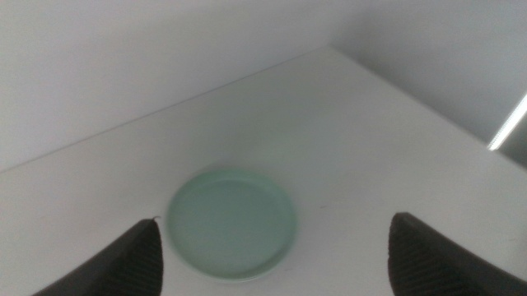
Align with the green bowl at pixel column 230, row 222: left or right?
Left.
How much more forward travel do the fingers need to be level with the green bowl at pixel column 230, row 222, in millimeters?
376 mm.
